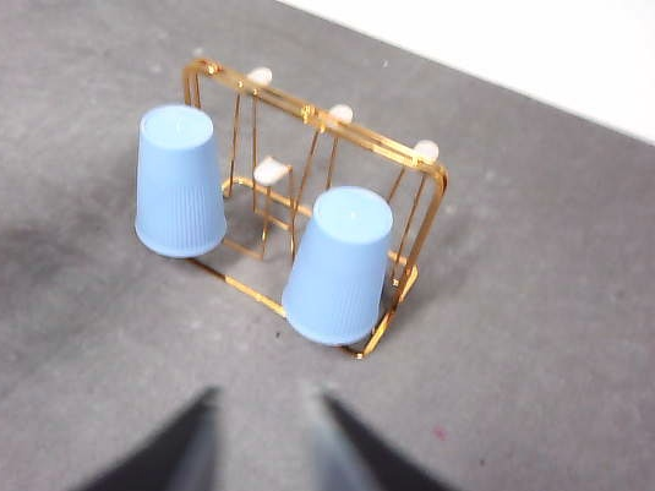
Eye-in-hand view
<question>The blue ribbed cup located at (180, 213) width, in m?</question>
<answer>Around 0.063 m</answer>
